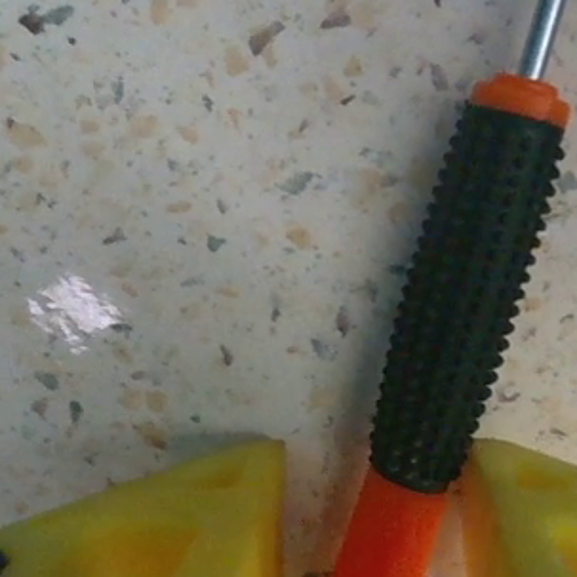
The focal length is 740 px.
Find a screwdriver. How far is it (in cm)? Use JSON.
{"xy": [486, 212], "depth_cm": 7.8}
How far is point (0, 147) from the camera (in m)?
0.089
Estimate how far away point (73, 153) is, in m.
0.089
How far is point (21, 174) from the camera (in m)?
0.089
